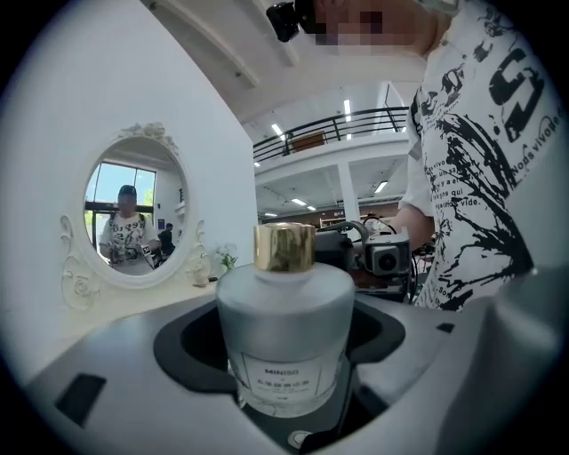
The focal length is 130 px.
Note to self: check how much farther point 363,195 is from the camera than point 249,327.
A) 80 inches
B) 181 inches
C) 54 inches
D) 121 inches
B
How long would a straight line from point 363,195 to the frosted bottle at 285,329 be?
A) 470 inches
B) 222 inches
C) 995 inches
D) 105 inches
B
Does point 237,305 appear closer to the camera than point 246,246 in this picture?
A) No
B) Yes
B
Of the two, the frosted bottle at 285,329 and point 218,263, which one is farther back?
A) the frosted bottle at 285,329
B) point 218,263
B
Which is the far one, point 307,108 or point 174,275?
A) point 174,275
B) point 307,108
B
